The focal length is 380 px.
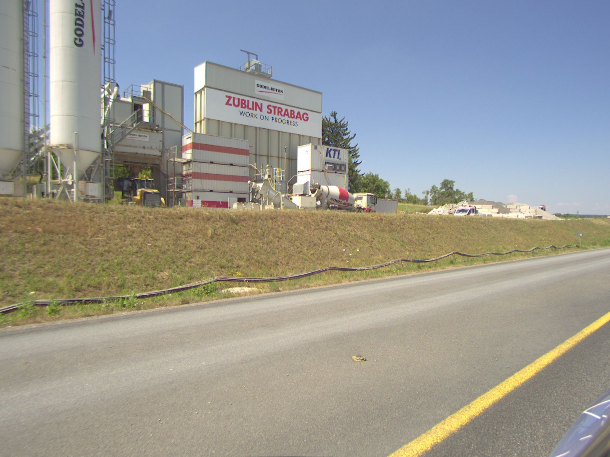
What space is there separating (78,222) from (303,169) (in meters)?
34.4

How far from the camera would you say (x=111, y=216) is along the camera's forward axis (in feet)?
39.6

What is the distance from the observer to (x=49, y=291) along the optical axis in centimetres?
848

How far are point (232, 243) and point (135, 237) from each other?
3.35m

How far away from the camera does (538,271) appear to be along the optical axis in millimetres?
13041

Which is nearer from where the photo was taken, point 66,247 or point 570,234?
point 66,247

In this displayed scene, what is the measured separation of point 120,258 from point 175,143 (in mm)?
28739

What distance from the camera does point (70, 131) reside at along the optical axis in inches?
893

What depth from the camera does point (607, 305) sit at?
7.48 metres

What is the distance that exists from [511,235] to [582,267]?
16.8 meters

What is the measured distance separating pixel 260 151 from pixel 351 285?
1393 inches

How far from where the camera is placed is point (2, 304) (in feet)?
23.5

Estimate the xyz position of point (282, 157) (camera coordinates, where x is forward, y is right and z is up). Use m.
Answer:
(44.99, -2.73, 8.16)

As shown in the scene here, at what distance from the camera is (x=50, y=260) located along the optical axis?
9.37 m

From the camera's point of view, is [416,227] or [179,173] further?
[179,173]

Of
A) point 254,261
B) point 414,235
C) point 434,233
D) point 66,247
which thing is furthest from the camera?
point 434,233

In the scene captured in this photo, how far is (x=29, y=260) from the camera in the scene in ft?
30.1

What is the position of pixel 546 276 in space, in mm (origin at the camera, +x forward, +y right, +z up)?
(11815, 7329, -1408)

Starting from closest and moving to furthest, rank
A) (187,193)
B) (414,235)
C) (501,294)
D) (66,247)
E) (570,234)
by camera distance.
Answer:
(501,294) < (66,247) < (414,235) < (187,193) < (570,234)

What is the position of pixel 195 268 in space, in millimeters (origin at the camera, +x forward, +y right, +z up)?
(11504, -3378, -1188)

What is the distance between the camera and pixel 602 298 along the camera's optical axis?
8.17 meters

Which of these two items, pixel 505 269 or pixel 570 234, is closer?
pixel 505 269

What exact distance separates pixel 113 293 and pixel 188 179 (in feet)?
89.8
